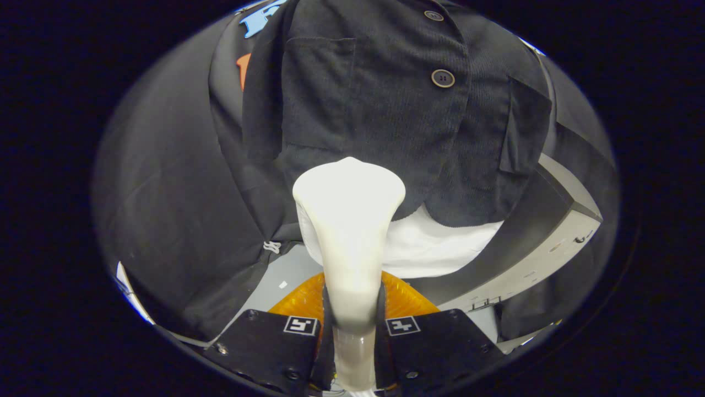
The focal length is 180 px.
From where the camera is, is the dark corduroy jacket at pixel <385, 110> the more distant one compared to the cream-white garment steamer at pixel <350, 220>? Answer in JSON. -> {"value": true}
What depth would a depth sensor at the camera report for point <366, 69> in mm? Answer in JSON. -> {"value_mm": 121}
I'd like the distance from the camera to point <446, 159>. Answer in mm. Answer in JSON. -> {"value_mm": 166}
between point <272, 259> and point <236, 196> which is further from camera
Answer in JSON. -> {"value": "point <272, 259>"}
